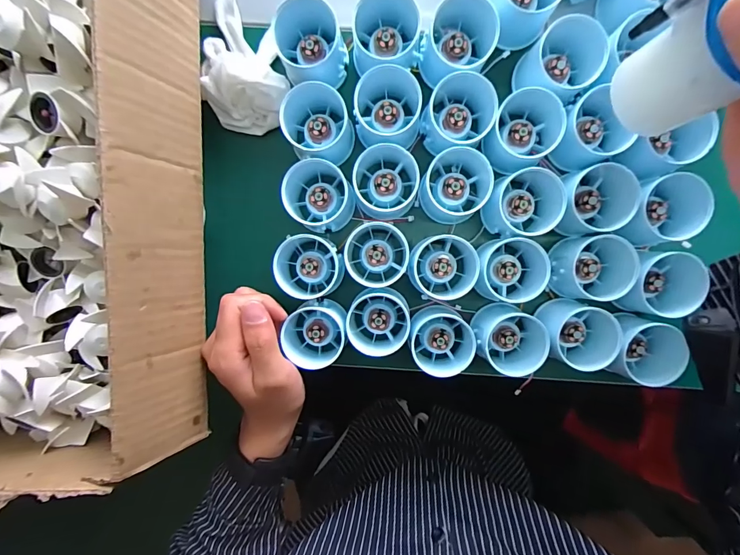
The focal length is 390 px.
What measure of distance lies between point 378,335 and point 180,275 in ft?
0.568

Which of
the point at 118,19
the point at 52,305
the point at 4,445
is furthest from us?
the point at 4,445

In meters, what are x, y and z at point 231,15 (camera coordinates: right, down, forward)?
(-0.118, -0.223, 0.352)

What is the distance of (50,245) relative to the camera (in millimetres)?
281

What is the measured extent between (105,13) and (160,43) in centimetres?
3.6

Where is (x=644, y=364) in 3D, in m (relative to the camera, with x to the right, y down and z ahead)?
(0.242, 0.078, 0.338)

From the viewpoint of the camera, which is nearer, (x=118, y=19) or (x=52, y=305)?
(x=118, y=19)

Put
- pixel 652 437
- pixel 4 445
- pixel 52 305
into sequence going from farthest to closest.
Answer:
pixel 652 437
pixel 4 445
pixel 52 305

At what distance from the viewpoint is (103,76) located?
0.797ft

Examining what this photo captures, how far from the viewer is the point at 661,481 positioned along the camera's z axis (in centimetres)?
66.6

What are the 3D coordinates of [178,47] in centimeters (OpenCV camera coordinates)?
(-13.5, -16.2, 29.0)

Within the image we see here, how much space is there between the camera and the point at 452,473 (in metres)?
0.499

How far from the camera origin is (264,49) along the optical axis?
1.146 feet

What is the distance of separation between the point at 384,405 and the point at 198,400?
29.1 cm

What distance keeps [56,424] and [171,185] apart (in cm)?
21.2

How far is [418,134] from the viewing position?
1.155 feet

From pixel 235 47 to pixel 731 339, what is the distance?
1.457 ft

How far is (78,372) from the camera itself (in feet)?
0.972

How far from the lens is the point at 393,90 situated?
1.127 ft

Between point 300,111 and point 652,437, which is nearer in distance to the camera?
point 300,111

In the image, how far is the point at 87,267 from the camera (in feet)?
0.909

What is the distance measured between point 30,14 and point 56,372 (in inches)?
9.13
